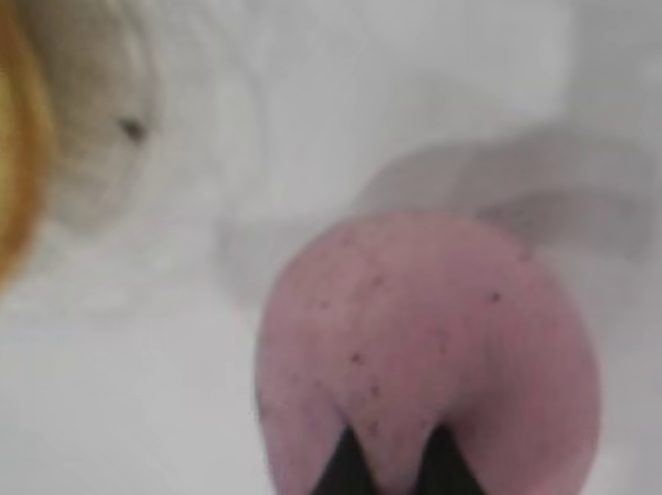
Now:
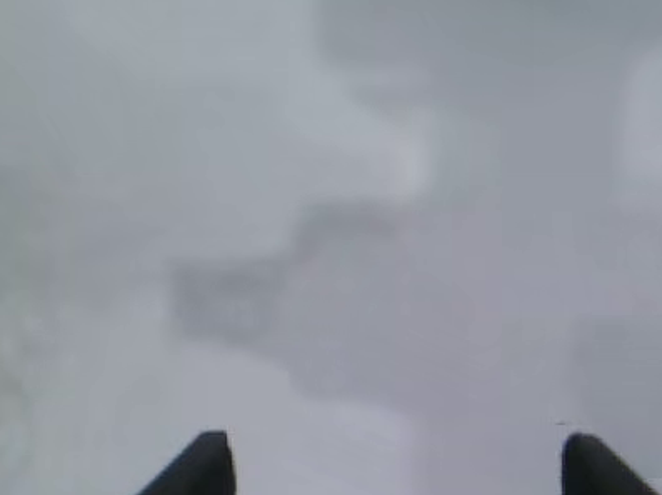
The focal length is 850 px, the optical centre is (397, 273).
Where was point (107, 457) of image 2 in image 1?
[353, 174]
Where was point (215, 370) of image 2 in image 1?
[518, 53]
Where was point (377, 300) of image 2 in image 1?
out of view
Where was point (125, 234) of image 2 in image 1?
out of view
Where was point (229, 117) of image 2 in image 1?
out of view
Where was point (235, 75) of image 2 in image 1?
out of view
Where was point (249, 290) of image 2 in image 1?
out of view
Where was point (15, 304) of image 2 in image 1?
out of view
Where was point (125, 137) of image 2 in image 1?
out of view
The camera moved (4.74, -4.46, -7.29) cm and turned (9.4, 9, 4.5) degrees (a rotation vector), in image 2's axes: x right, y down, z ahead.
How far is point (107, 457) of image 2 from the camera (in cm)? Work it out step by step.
Match in image 1: (353, 174)
Lens distortion: small
Corrected for the turn = (353, 174) rotated by (-9.4, -9, -4.5) degrees = (215, 323)
Shift in y = 323 − 457 = -134 px
Pixels from centre = 323 − 273 = 50 px
Depth = (focal length × move down − pixels from centre × move ahead) ÷ shift = (850 × (-4.46) − 50 × (-7.29)) ÷ (-134) = (-3791 − (-364.5)) ÷ (-134) = -3426.5 ÷ (-134) = 25.6 cm
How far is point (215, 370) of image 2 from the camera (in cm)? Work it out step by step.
Match in image 1: (518, 53)
Lens distortion: small
Corrected for the turn = (518, 53) rotated by (-9.4, -9, -4.5) degrees = (370, 195)
Shift in y = 195 − 370 = -175 px
Pixels from centre = 195 − 273 = -78 px
Depth = (focal length × move down − pixels from centre × move ahead) ÷ shift = (850 × (-4.46) − (-78) × (-7.29)) ÷ (-175) = (-3791 − 568.62) ÷ (-175) = -4359.62 ÷ (-175) = 24.9 cm
